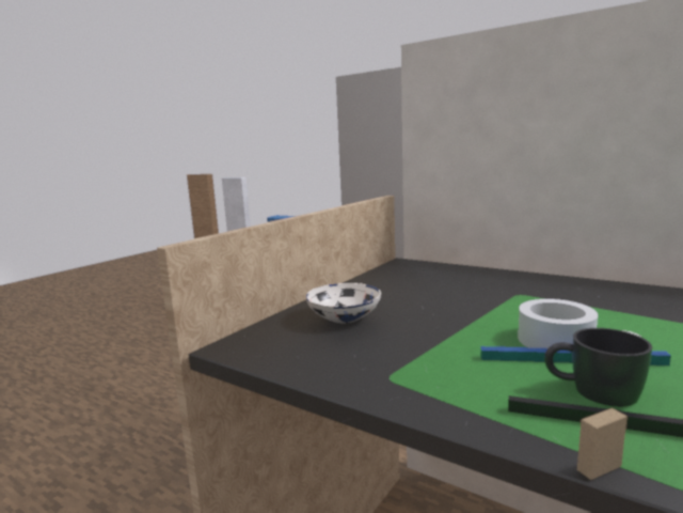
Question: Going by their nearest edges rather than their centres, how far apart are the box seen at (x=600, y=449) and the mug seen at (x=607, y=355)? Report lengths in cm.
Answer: 9.3 centimeters.

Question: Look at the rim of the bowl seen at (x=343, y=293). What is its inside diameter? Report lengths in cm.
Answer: 13.0 centimeters.

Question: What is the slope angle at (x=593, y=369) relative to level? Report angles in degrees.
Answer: 87°.

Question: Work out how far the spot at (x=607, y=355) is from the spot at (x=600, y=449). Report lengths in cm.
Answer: 13.2 centimeters.

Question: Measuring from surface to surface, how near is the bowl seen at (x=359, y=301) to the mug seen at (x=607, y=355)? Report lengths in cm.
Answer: 29.4 centimeters.

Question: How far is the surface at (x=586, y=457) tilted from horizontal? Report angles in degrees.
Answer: 90°.

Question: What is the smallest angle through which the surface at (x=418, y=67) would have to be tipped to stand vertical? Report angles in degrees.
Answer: 0°.

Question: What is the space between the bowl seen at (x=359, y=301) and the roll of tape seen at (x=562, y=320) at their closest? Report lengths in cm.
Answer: 22.7 centimeters.

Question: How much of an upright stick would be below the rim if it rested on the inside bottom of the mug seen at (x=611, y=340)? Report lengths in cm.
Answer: 6.3 centimeters.

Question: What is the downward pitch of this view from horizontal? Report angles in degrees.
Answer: 13°.

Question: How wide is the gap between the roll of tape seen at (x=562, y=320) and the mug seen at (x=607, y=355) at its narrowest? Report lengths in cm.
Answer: 5.8 centimeters.

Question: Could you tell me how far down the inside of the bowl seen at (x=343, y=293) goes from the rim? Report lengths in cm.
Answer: 4.2 centimeters.

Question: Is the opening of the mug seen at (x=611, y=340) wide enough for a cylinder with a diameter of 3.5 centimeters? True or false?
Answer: True.

